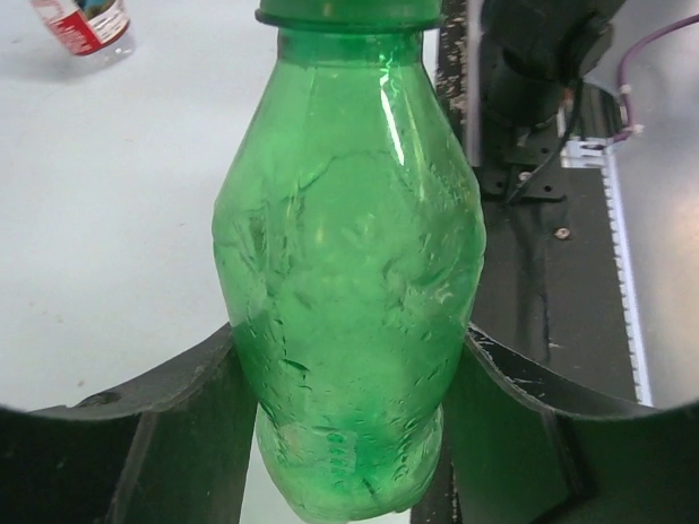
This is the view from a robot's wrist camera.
Prompt: Camera-to-surface at [212, 23] range? A rough figure will do.
Response: 0.49m

Prompt: Tell me the distance between the surface at [198, 151] and the surface at [139, 322]. A rough figure will do.
Response: 0.17m

Prompt: Assess if the surface at [632, 35] is at a larger distance from the camera than the surface at [7, 321].
Response: yes

Prompt: does the surface at [421, 224] sit further than 0.04m away from the lens
Response: yes

Prompt: Say which is more distant from the camera: the surface at [198, 151] or the surface at [139, 322].
Response: the surface at [198, 151]

